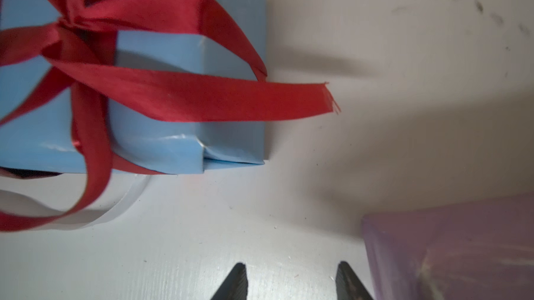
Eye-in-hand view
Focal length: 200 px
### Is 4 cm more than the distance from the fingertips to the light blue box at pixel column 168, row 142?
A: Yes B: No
B: No

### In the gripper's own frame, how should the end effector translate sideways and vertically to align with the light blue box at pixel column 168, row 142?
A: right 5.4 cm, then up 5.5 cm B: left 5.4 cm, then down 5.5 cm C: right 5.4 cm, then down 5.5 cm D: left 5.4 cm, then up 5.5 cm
D: left 5.4 cm, then up 5.5 cm

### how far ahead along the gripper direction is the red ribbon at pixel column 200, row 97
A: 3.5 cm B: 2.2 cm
B: 2.2 cm

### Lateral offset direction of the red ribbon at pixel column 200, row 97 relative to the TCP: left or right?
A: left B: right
A: left

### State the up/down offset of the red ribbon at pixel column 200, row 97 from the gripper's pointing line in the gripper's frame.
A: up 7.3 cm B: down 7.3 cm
A: up 7.3 cm

